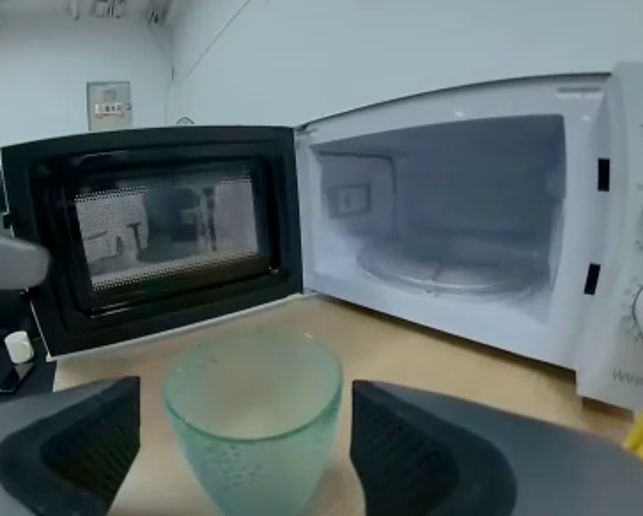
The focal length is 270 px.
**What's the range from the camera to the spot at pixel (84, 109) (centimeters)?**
It's roughly 161.7 centimeters from the lens.

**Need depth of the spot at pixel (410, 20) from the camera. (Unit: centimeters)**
75.2 centimeters.

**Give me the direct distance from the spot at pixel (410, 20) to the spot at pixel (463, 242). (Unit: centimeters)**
About 81.7 centimeters.

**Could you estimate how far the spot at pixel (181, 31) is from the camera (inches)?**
Around 69.7 inches.

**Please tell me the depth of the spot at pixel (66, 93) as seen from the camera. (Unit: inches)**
I'd say 57.4 inches.

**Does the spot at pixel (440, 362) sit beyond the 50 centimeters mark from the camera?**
nope

